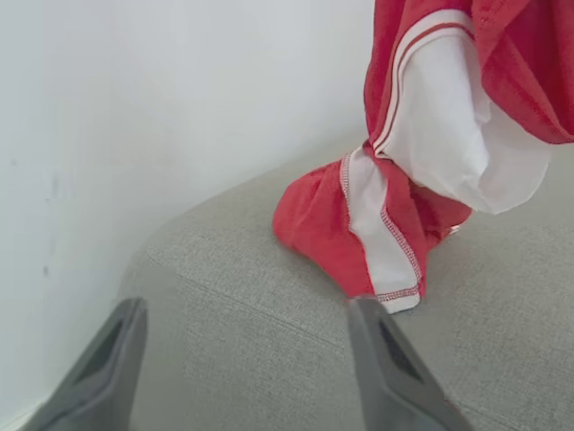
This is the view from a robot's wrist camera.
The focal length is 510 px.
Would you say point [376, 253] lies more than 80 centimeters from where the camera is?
Nope.
